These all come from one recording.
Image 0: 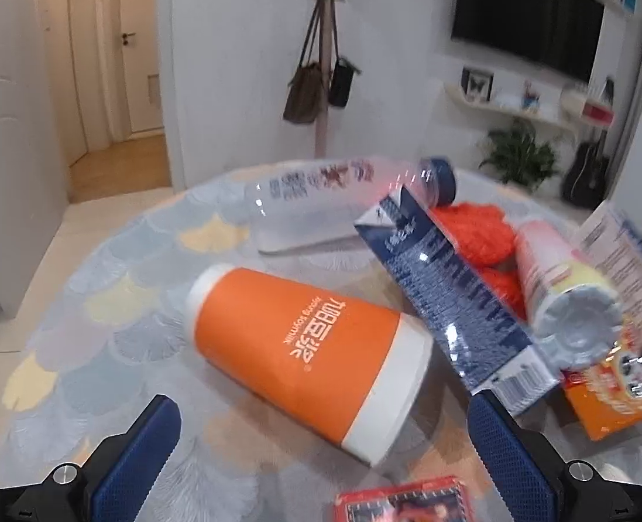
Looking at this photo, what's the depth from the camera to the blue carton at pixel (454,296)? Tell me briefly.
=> Maybe 16.3 cm.
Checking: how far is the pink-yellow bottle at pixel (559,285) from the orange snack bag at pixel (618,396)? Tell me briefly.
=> Close to 8.8 cm.
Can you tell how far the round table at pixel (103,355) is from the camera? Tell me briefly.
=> Close to 19.2 cm.
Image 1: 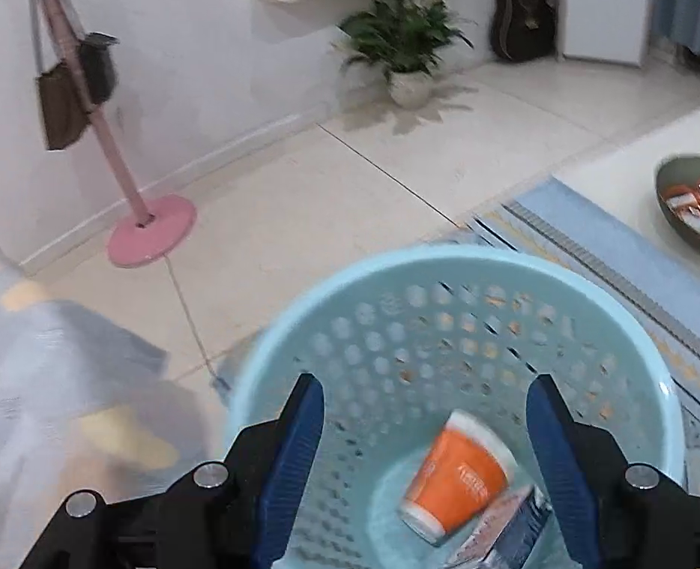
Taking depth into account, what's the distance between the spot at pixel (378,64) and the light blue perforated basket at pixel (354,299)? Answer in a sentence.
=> I'd say 173.4 cm.
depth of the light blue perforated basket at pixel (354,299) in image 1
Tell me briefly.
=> Estimated at 33.0 cm.
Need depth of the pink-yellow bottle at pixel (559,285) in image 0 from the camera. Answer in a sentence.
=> I'd say 14.2 cm.
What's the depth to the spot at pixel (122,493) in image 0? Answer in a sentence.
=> It's about 6.2 cm away.
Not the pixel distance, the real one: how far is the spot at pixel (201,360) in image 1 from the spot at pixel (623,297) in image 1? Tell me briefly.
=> Roughly 97.9 cm in a straight line.
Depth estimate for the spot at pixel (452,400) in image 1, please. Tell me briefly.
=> About 39.4 cm from the camera.
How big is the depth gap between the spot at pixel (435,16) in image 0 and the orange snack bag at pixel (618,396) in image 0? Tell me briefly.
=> Around 123.8 cm deeper.
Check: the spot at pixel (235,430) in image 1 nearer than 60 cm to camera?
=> yes
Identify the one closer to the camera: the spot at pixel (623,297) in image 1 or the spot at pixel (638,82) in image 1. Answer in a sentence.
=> That's the spot at pixel (623,297) in image 1.
